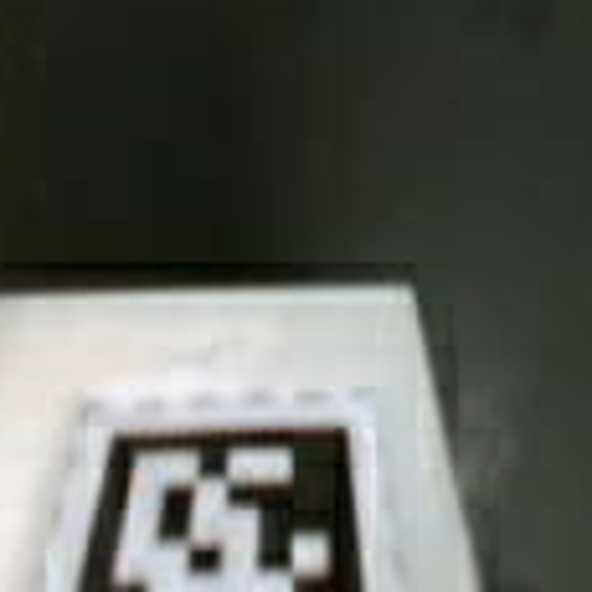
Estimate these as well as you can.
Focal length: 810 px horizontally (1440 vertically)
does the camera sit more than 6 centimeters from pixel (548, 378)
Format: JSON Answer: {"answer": true}
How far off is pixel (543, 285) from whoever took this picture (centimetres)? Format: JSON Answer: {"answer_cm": 13.9}
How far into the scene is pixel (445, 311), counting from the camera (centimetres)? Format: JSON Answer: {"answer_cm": 13.9}
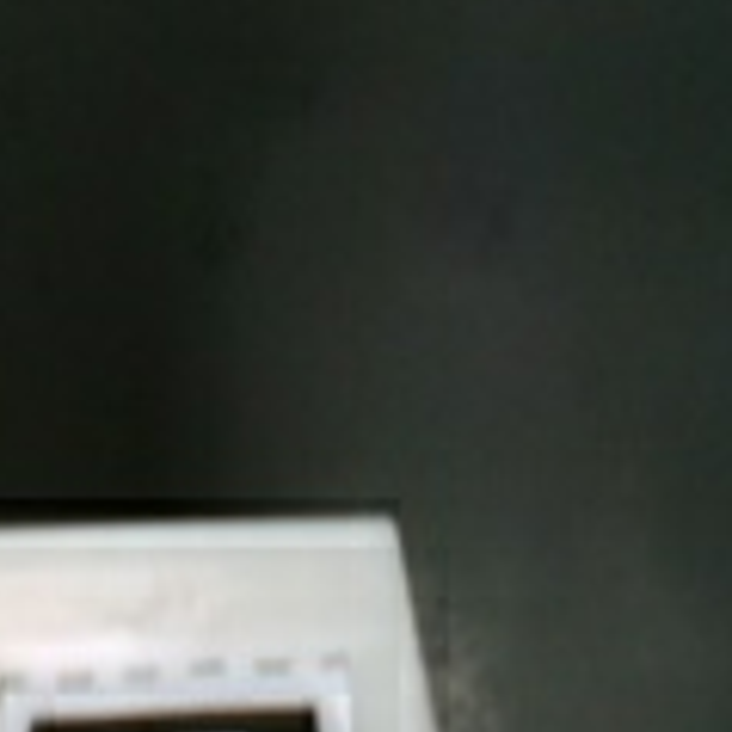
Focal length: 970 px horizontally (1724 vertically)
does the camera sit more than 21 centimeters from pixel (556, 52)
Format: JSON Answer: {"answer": false}
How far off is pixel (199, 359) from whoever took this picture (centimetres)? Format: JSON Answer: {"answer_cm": 12.8}
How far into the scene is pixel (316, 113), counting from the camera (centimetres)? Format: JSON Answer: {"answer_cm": 12.4}
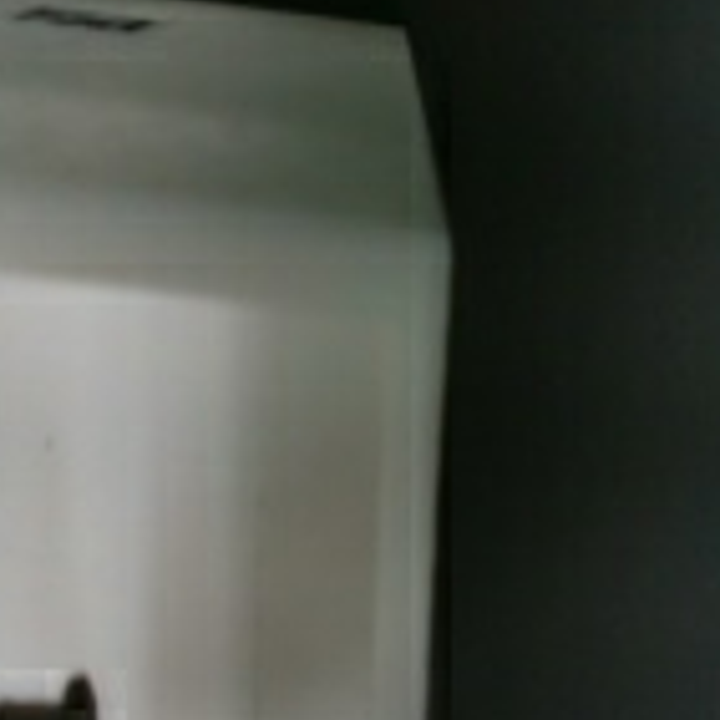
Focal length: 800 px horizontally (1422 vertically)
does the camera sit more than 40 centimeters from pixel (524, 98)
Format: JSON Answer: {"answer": false}
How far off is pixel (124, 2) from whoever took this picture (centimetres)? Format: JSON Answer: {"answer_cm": 17.8}
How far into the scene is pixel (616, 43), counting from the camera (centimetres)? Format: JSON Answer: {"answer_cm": 17.8}
